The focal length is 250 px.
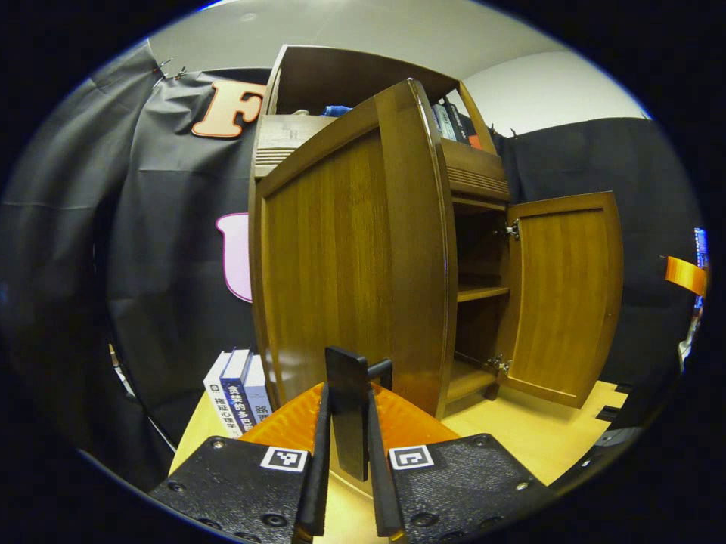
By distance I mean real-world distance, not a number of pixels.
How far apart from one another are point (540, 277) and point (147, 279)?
2.891ft

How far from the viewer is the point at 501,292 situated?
493 mm

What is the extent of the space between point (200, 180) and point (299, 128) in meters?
0.39

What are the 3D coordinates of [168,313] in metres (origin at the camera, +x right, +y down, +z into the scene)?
(-0.478, 0.114, 0.446)

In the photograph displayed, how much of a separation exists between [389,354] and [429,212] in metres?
0.10

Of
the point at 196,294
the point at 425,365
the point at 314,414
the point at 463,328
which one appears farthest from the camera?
the point at 463,328

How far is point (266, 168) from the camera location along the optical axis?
11.49 inches

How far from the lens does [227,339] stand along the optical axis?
1.913 feet

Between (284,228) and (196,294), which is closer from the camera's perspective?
(284,228)

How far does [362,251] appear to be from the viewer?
156 millimetres

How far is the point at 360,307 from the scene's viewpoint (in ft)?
0.52

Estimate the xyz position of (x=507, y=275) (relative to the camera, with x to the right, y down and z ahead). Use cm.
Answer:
(34.5, 0.8, 50.5)

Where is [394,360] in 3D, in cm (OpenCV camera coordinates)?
(2.0, 6.0, 13.6)

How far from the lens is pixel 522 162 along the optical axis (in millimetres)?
948

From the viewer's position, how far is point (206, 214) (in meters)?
0.53

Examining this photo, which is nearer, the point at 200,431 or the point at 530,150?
the point at 200,431

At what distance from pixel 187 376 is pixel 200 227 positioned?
0.47 meters

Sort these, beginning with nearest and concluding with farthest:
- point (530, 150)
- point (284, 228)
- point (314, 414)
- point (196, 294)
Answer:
point (314, 414)
point (284, 228)
point (196, 294)
point (530, 150)

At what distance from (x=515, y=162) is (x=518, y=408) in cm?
122.0

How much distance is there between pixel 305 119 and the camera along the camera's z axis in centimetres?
31.6

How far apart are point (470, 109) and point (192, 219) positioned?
0.83 metres

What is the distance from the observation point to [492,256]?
54.8cm
